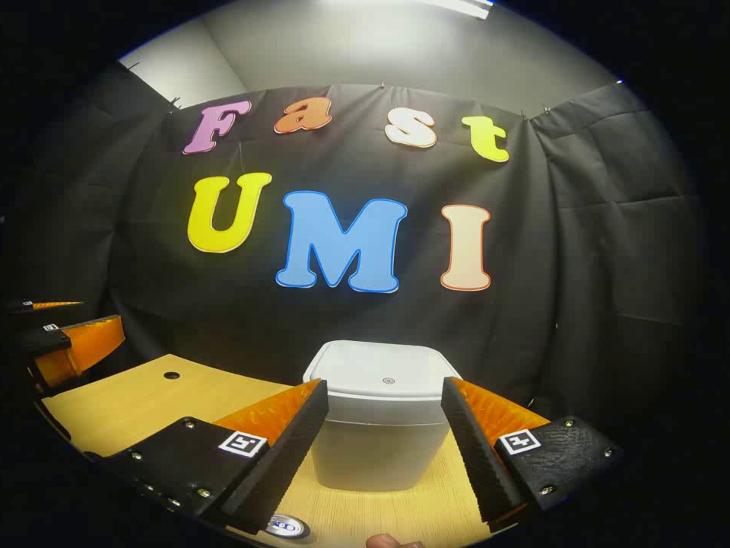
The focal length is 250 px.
**Estimate the camera's range to the white bin at (377, 426). (in cm) Reply in plain English.**
The depth at the white bin at (377, 426) is 21.8 centimeters.

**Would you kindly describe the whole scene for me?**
A pair of black and orange gripper fingers reaches towards a pale, lidded container in a wide, fisheye view. Behind it hangs a dark cloth backdrop with large colourful letters spelling "Fast UMI".

**What's the distance from my viewpoint to pixel (251, 296) in cm? Reply in plain English.**
Pixel (251, 296) has a depth from the camera of 65.1 centimeters.

**Depth reading at pixel (494, 254) in cm? Reply in plain English.**
Seen from the camera, pixel (494, 254) lies at a depth of 67.7 centimeters.

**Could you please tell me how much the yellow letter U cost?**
Sorry, the photo can't show its price.

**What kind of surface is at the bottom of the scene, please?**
A light, wood-look tabletop.

